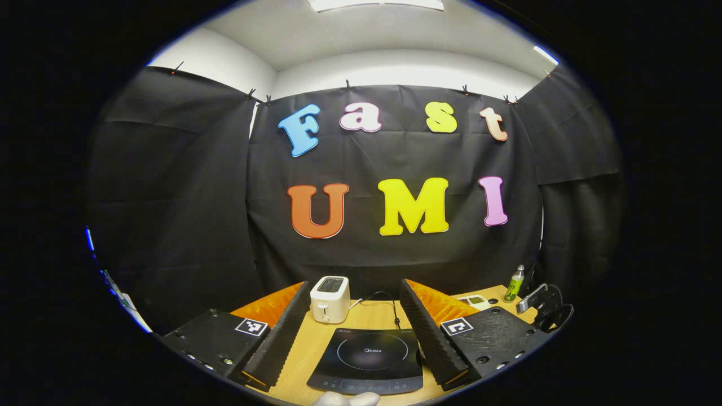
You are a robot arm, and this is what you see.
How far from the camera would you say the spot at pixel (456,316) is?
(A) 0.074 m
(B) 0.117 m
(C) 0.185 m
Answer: A
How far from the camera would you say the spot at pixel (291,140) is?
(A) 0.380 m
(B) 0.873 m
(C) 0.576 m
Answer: B
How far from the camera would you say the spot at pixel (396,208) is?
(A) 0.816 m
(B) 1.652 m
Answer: A
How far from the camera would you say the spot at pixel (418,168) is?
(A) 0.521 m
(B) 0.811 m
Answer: B
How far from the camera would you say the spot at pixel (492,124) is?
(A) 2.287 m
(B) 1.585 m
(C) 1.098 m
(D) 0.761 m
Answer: D
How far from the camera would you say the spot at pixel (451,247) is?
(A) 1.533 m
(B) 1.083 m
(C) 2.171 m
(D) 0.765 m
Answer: D
